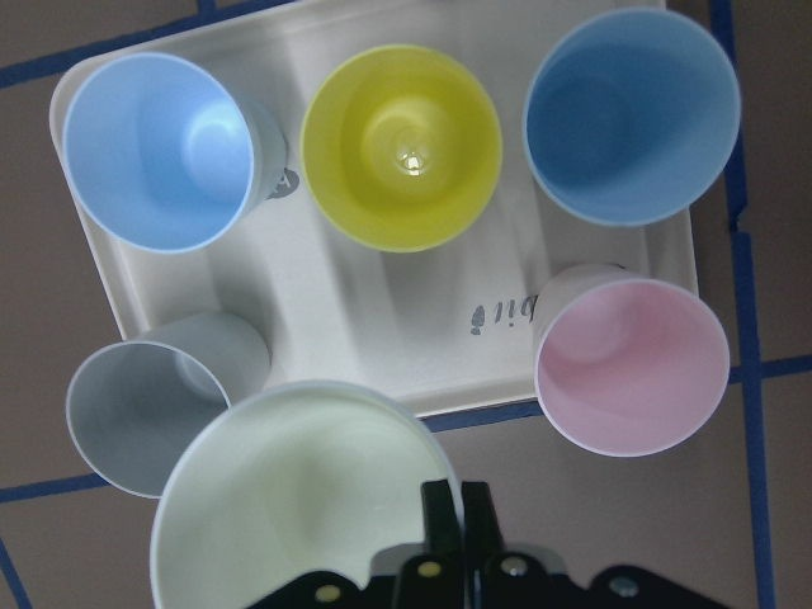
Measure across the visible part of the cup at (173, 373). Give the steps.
True size: about 9.7 cm
Edges: (88, 464), (229, 315)
Size in the image = sqrt((229 - 88)^2 + (464 - 315)^2) = 205 px
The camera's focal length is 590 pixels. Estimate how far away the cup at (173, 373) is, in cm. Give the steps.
Depth = focal length * true size / size in the image = 590 * 9.7 / 205 = 27.9 cm
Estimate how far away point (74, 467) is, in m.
0.362
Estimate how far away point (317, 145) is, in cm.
23.5
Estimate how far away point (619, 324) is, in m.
0.308
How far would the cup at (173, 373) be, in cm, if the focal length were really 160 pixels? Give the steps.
Depth = focal length * true size / size in the image = 160 * 9.7 / 205 = 7.6 cm
